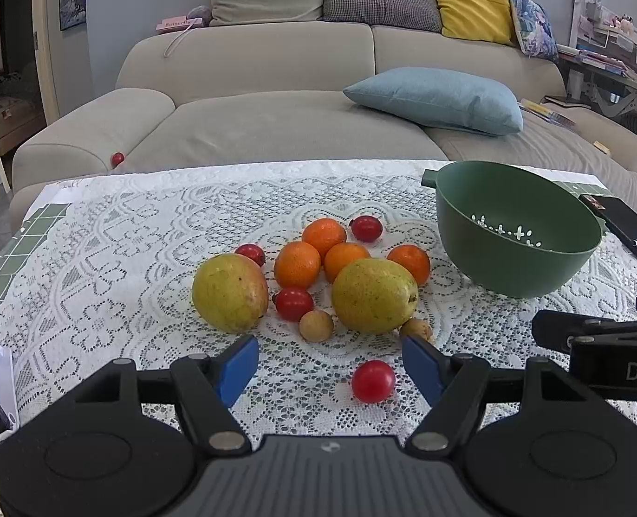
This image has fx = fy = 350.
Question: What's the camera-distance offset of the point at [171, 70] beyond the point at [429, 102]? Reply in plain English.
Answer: The gap is 32.1 cm.

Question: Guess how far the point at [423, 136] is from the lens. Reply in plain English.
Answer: The depth is 75.8 cm.

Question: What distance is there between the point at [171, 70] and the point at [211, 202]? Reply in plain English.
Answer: Best guess: 94.7 cm.

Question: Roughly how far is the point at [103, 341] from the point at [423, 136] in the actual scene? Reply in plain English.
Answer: Approximately 75.6 cm.

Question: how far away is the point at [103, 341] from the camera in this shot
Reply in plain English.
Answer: Roughly 26.9 cm from the viewpoint.

